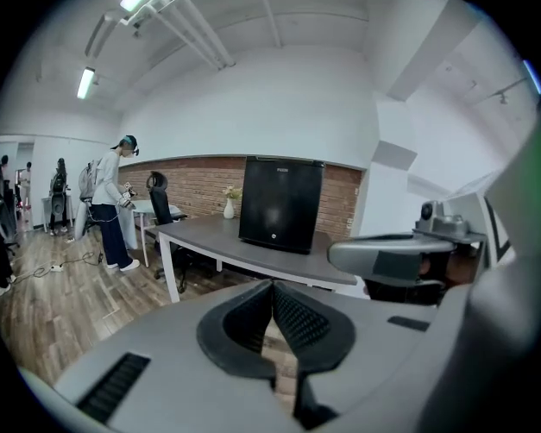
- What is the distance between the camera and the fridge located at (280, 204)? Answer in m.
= 0.66
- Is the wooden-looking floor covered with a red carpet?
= No, the wood-look floor has no red carpet on it.
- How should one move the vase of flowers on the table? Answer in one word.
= Gently
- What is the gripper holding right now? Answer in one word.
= Nothing
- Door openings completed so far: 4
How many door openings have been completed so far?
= So far, 4 door openings have been completed.
